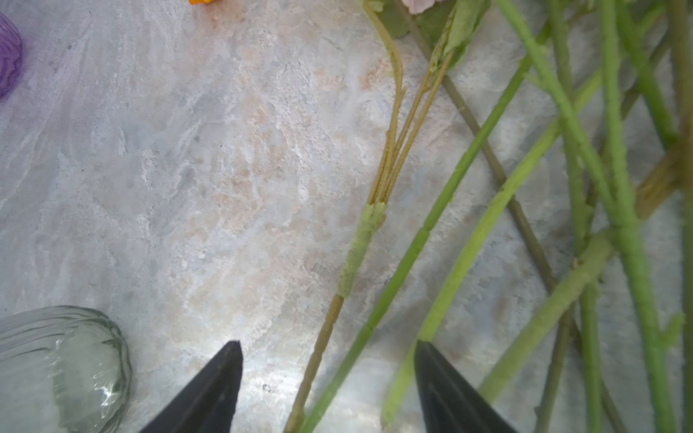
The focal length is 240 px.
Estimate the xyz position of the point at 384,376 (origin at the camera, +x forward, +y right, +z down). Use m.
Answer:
(0.133, 0.030, 0.082)

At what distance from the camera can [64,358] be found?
6.17 inches

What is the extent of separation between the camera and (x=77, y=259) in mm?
211

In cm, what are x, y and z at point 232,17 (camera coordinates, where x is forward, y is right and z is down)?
(19.8, -8.0, -15.2)

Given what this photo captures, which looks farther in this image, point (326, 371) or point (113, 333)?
point (113, 333)

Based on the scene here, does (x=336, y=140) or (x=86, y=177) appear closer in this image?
(x=336, y=140)

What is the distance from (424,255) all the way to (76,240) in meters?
0.289

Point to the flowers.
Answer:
[621,188]

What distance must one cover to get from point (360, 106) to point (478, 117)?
0.070 meters

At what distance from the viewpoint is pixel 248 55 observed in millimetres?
188

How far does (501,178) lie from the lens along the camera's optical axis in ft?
0.420

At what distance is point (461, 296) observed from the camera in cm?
12.9

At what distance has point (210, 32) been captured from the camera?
0.203 meters

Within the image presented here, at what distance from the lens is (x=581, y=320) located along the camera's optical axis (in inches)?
4.25

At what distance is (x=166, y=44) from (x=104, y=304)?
213 mm

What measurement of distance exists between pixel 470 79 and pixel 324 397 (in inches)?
7.56

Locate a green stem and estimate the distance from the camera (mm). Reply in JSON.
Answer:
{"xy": [378, 311], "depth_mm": 136}

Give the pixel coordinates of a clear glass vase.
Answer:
(63, 367)

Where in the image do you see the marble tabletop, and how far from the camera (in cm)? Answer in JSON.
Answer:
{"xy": [188, 188], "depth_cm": 18.8}

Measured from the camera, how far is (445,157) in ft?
0.457

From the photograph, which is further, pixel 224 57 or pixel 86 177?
pixel 86 177

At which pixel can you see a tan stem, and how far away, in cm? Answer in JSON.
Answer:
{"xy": [319, 348], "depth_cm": 14.4}
